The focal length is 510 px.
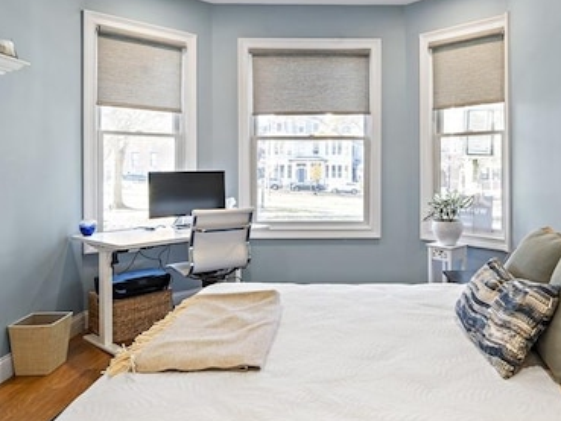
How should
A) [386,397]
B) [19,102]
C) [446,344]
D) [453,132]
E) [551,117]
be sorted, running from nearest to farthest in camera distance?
[386,397] < [446,344] < [551,117] < [19,102] < [453,132]

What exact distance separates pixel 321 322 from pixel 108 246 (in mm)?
1962

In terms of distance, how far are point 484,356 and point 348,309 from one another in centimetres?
74

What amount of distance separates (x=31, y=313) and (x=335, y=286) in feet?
7.07

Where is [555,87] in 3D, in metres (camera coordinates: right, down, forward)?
(1.64, -0.74, 2.87)

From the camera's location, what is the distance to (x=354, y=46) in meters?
4.54

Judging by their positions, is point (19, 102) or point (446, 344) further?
point (19, 102)

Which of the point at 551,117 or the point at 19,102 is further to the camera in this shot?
the point at 19,102

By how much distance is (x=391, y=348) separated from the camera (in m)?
1.76

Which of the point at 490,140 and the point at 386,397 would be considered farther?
the point at 490,140

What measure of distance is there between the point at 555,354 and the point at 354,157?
11.1 ft

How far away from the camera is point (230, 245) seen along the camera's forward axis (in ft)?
12.9

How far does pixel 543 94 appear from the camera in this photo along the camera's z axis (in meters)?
3.06

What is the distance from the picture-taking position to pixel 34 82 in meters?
3.66

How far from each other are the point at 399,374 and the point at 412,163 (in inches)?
123

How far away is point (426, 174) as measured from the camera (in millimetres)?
4320

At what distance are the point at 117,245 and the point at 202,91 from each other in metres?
1.75

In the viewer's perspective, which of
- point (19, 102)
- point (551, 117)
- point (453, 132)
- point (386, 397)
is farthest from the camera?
point (453, 132)

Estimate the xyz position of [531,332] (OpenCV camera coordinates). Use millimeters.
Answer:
(789, 383, 1494)

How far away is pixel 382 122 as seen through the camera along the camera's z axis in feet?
14.8

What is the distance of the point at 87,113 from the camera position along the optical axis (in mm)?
4175

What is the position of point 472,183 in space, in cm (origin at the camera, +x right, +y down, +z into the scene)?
(159, -23, 406)

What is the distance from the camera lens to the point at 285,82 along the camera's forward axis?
4.66 meters
